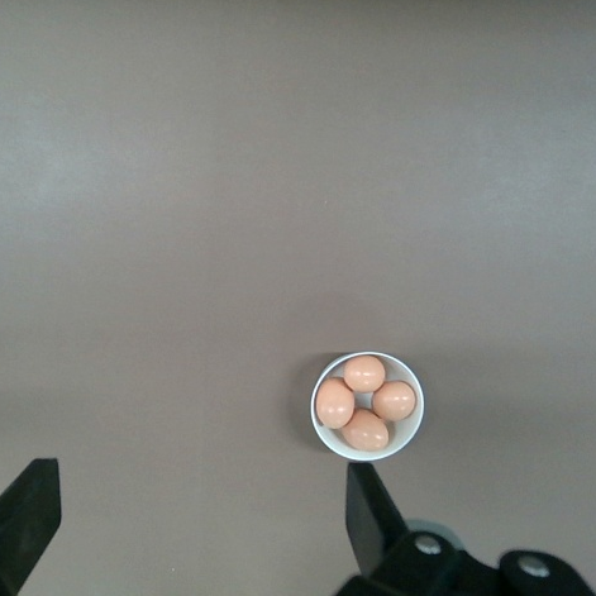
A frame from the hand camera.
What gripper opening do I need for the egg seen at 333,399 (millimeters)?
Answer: Roughly 39 mm.
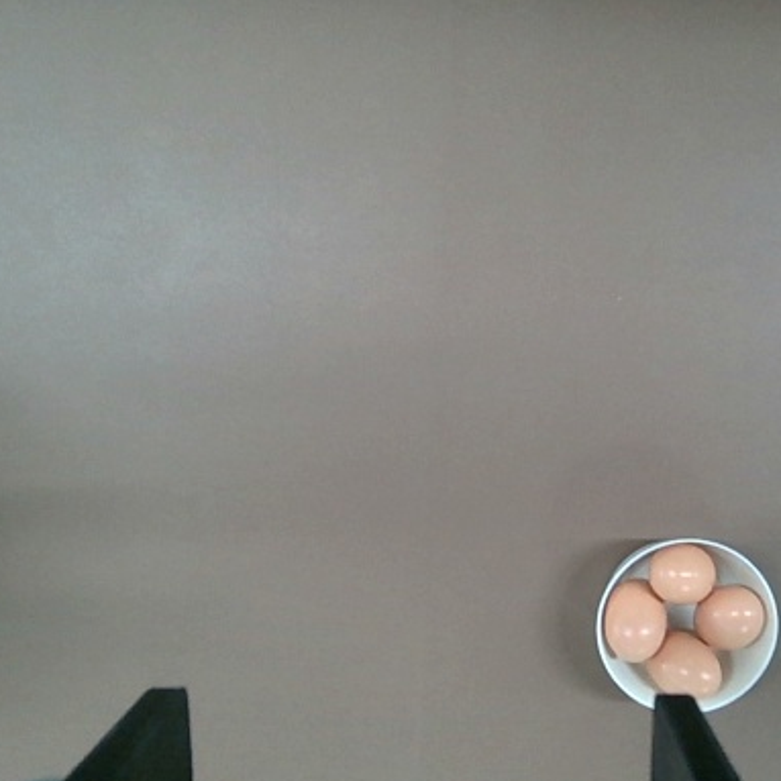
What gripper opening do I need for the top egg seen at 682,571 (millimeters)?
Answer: Roughly 43 mm.
